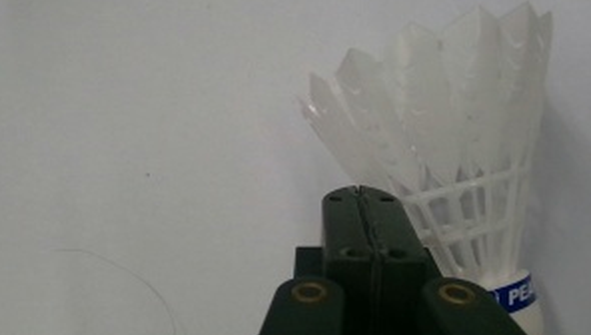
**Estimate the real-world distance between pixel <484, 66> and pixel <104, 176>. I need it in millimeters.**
About 129 mm.

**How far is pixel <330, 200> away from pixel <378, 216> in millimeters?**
About 13 mm.

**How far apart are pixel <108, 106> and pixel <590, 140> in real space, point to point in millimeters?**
About 166 mm.

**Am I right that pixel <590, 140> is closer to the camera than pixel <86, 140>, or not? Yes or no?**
Yes.

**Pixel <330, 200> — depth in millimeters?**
About 100 mm.

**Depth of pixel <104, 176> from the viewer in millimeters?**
About 157 mm.

